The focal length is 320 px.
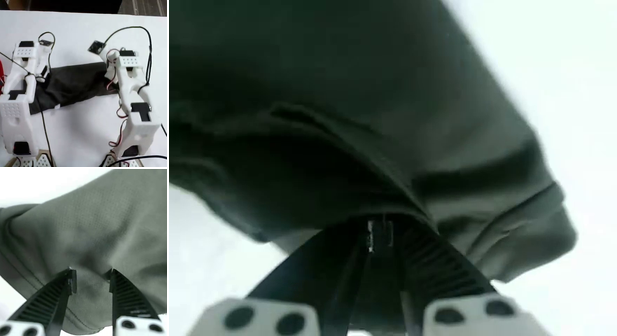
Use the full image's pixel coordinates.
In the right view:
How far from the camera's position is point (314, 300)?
0.078 metres

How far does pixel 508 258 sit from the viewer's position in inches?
6.46

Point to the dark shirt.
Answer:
(344, 105)

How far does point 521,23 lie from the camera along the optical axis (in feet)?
0.447

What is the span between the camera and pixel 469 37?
0.437 ft

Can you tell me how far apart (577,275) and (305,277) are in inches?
6.91

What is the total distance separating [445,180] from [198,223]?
0.114 m

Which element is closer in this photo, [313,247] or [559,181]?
[313,247]

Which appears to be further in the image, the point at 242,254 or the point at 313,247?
the point at 242,254

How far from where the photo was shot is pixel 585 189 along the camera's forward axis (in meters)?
0.170

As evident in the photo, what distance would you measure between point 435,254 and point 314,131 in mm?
67

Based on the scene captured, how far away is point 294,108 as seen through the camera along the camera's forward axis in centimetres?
12.4

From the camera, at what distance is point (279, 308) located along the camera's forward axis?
0.232 ft

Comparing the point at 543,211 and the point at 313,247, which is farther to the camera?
the point at 543,211

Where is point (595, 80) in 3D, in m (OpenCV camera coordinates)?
(0.097, -0.039, 0.150)

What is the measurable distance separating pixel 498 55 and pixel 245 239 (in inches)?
5.62

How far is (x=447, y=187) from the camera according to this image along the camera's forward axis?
0.145 metres

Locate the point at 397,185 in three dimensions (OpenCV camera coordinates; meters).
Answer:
(0.004, 0.010, 0.136)
